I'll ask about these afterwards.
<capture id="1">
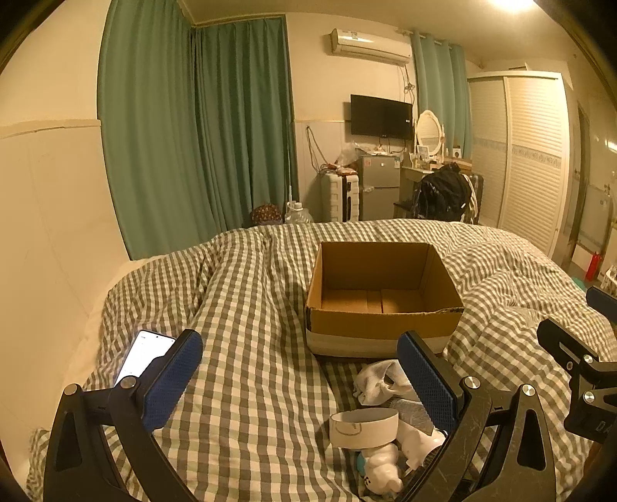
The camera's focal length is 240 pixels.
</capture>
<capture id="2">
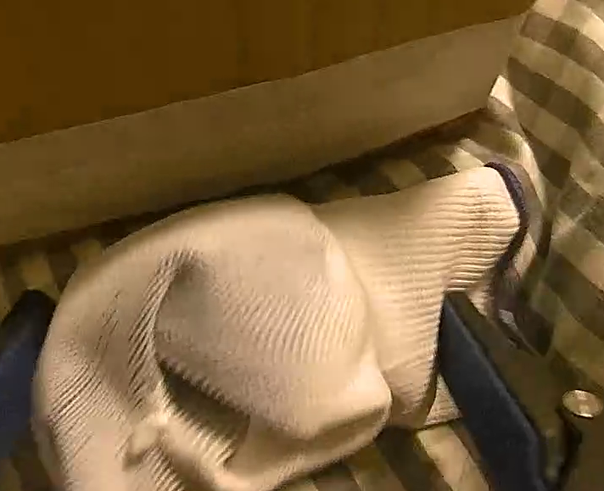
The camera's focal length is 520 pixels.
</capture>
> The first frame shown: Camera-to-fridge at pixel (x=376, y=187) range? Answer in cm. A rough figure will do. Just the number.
203
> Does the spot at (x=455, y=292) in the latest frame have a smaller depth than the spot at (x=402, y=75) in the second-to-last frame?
yes
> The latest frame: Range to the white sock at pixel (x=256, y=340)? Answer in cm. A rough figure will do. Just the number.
8
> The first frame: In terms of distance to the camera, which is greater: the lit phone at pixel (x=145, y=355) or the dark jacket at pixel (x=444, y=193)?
dark jacket
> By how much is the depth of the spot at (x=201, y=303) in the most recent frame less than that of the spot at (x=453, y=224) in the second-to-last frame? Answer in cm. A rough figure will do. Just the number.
65
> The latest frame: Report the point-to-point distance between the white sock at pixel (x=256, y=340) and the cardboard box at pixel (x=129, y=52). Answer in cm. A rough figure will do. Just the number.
5
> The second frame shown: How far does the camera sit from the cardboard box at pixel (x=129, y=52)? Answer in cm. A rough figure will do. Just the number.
8
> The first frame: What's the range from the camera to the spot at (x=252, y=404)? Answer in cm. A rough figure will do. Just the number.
21
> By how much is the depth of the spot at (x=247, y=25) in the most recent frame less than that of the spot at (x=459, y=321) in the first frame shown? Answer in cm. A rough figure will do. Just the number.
25
